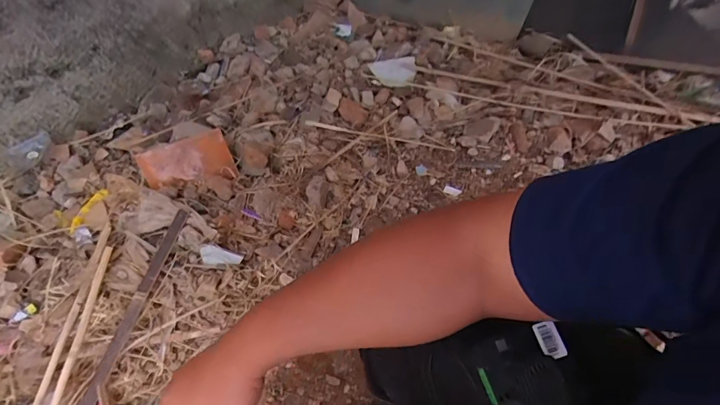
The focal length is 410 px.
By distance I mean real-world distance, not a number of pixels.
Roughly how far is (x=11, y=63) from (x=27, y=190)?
0.302 meters

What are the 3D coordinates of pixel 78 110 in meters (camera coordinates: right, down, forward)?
(-0.777, -0.255, 1.144)

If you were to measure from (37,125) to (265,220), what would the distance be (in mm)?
669

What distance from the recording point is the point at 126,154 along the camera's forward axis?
111.5 cm

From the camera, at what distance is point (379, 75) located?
1.324 metres

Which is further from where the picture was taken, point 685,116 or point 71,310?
point 685,116

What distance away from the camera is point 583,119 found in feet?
3.676

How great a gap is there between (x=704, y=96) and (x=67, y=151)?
1706mm

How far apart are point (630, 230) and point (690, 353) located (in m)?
0.072

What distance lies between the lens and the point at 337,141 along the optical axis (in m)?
1.120

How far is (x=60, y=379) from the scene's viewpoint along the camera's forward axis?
715 mm

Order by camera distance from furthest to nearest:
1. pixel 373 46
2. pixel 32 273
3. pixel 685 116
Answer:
1. pixel 373 46
2. pixel 685 116
3. pixel 32 273

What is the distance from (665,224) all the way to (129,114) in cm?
135.3

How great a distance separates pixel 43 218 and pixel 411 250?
3.355 feet

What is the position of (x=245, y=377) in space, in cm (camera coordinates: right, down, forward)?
(-10.2, 15.6, 36.9)

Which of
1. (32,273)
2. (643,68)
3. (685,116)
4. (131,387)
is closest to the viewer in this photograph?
(131,387)

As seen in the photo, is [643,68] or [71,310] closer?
[71,310]

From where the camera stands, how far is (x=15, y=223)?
96.0cm

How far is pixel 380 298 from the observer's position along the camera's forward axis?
1.096ft

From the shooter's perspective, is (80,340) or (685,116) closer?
(80,340)

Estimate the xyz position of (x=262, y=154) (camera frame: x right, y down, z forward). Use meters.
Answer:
(-0.236, -0.116, 1.001)

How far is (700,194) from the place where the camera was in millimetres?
219

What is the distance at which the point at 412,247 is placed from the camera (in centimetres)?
32.4
